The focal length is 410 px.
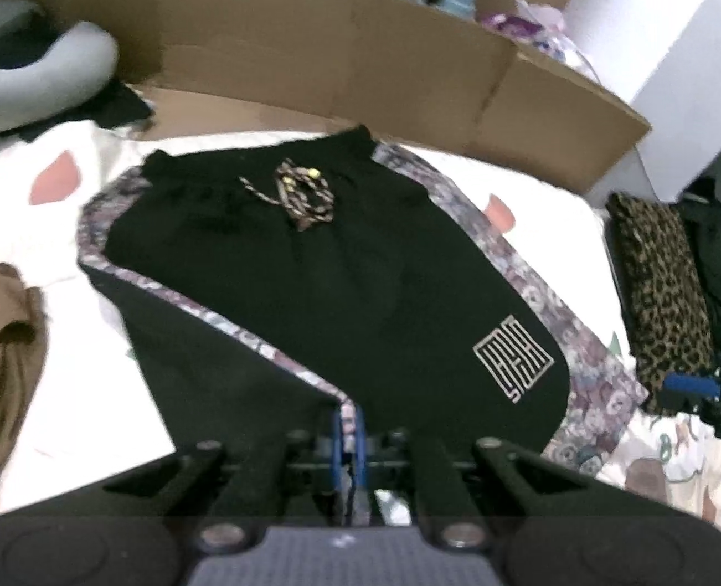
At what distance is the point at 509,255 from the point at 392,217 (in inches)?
6.11

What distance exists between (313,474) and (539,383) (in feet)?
1.287

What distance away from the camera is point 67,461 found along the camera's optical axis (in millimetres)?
270

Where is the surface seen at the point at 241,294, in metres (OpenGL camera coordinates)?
(-0.113, -0.001, -0.378)

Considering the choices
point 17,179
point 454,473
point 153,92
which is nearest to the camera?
point 454,473

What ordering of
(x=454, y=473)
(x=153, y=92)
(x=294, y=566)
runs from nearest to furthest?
(x=294, y=566) → (x=454, y=473) → (x=153, y=92)

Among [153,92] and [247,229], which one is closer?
[247,229]

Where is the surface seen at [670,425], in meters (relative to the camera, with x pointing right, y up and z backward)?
(0.458, -0.186, -0.448)

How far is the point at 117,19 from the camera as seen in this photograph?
0.418 m

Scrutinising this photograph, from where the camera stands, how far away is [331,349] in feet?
1.238

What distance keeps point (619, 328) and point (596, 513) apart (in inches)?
21.75

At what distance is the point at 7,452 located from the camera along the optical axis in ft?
0.798

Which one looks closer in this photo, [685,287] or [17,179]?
[17,179]

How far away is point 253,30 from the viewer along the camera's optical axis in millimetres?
464

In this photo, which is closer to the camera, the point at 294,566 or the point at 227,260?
the point at 294,566

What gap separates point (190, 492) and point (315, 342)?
307 mm

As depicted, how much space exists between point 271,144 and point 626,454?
0.622 m

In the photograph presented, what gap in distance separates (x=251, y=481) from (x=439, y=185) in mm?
479

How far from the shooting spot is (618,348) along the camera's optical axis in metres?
0.484

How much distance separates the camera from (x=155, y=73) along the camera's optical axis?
52.6cm

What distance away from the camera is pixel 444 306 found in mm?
441

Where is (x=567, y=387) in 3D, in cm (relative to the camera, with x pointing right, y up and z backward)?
(24.2, -10.7, -42.3)

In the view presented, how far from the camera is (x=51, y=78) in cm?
33.3
